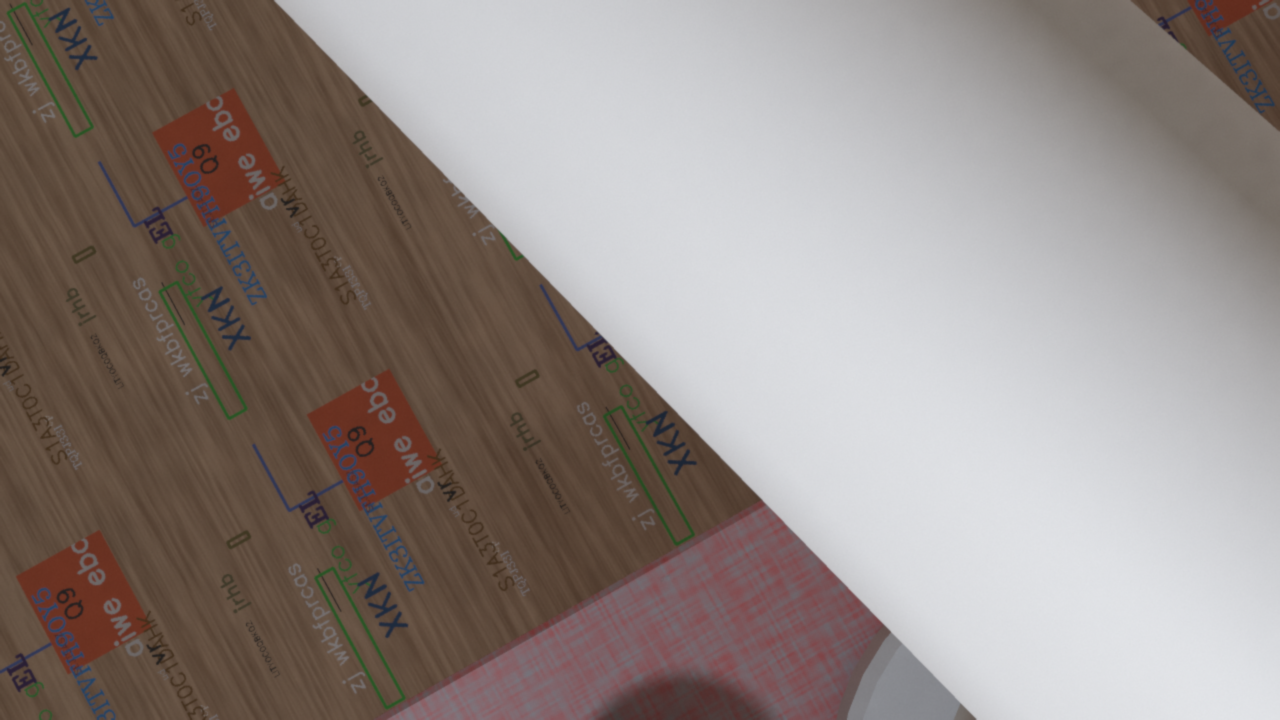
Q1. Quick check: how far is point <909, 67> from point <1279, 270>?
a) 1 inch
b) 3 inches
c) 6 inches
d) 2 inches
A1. d) 2 inches

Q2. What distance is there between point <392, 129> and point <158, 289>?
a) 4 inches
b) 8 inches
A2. b) 8 inches

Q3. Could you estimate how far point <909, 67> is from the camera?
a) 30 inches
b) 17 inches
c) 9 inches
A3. c) 9 inches

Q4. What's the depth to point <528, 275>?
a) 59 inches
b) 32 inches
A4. a) 59 inches

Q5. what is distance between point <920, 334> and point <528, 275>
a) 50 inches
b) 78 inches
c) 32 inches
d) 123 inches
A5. a) 50 inches

